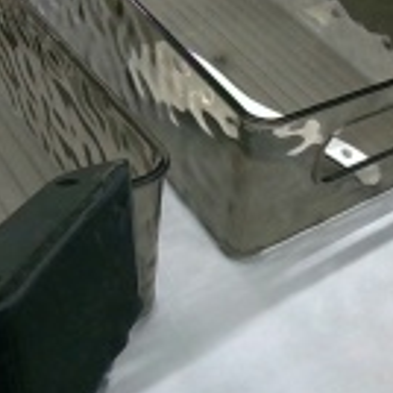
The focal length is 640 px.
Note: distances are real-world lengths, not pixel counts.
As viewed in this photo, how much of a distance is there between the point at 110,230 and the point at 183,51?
166 mm

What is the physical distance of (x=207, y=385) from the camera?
0.234 m

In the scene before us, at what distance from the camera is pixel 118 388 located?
0.765 feet

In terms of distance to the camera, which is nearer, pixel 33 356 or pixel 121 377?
pixel 33 356

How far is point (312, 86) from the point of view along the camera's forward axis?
0.363m

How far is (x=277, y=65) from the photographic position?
14.78 inches

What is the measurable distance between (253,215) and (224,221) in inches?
0.60

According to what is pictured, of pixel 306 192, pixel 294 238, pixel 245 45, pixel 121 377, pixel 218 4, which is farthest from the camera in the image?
pixel 218 4

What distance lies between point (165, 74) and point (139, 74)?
2.8cm

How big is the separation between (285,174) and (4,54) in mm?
148

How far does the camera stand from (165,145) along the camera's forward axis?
0.947ft

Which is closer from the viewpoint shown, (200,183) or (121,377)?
(121,377)

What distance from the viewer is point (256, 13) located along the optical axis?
419mm

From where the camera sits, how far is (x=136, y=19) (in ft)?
0.881

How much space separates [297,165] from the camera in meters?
0.243

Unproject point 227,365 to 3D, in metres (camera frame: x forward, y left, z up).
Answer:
(0.240, -0.012, -0.061)

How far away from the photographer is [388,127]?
0.340 m

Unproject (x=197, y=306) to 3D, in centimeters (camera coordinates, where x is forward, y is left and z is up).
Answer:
(25.7, -0.2, -4.3)

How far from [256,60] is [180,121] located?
12.9 centimetres

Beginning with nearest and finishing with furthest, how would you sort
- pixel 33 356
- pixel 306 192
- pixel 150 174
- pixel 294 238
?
pixel 33 356
pixel 150 174
pixel 306 192
pixel 294 238

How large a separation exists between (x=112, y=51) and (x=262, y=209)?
110 millimetres

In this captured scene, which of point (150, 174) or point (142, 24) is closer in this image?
point (150, 174)

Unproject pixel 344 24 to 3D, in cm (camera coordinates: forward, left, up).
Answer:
(37.6, -9.0, 10.5)
